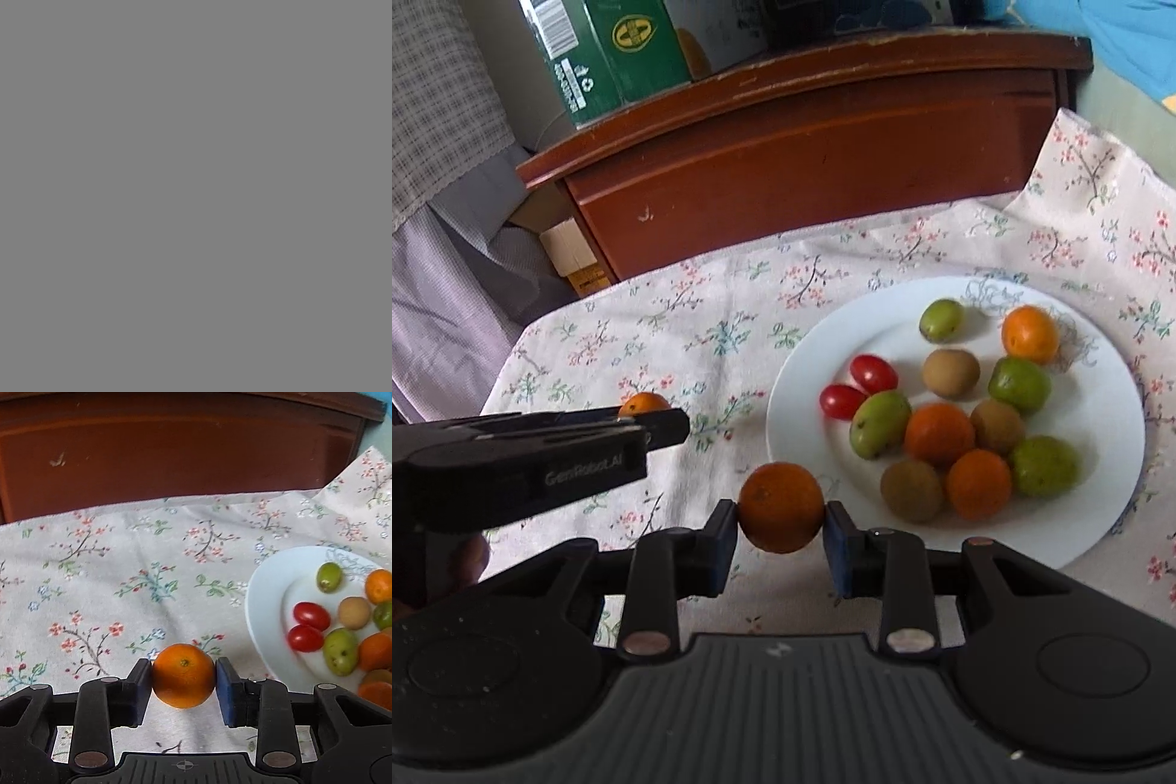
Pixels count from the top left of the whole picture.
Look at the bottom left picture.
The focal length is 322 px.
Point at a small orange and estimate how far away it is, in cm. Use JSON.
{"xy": [184, 675], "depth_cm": 13.9}
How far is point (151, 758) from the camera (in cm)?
6.0
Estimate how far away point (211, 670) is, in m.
0.144
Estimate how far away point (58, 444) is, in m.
0.252
